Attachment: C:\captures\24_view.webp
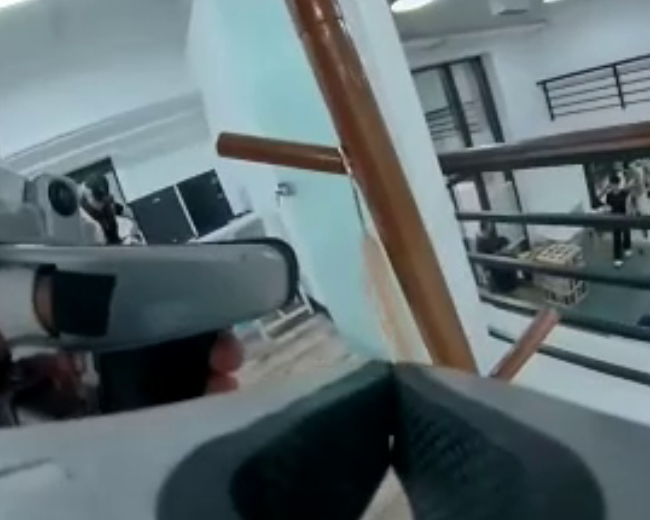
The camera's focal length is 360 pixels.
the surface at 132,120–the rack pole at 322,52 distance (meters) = 3.9
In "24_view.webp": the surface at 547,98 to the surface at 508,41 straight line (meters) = 1.6
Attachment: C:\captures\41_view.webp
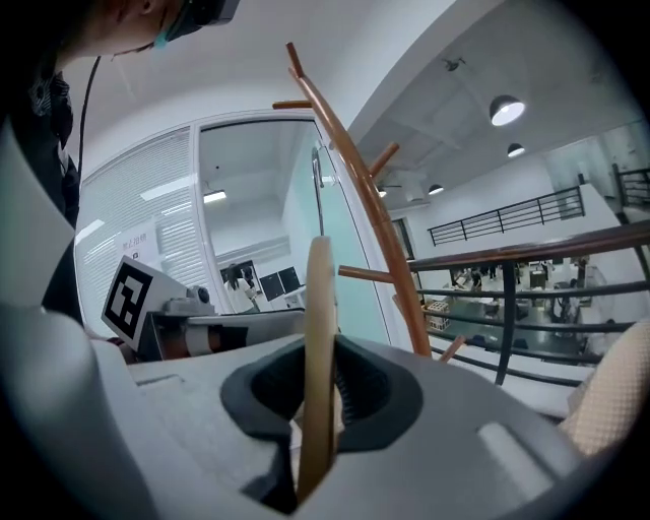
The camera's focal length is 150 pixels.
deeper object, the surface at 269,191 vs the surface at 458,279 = surface at 458,279
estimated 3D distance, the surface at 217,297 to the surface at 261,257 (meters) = 3.3
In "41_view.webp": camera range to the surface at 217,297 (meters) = 0.7
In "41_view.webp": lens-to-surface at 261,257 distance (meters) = 3.8
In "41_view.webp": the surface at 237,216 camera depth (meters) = 3.6
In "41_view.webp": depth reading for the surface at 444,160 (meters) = 4.3
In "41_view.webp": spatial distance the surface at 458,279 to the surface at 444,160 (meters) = 5.9
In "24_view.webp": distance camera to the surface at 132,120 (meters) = 3.4
